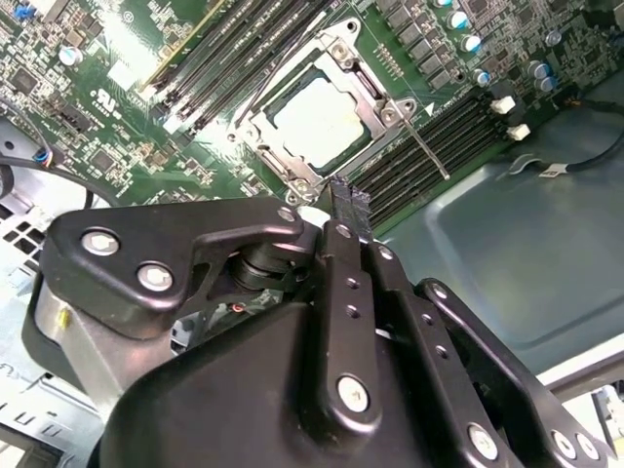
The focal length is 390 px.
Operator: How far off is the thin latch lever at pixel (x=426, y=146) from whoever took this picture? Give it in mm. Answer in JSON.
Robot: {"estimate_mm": 241}
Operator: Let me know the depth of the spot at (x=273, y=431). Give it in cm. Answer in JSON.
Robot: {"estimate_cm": 6.0}
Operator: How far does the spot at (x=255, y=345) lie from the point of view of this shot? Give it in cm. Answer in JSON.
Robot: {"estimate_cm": 7.2}
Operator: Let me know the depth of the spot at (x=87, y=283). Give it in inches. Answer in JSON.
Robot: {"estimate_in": 2.7}
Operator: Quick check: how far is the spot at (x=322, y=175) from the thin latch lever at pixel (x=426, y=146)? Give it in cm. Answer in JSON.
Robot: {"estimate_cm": 6.8}
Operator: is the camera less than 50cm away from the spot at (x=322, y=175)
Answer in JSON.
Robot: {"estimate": true}
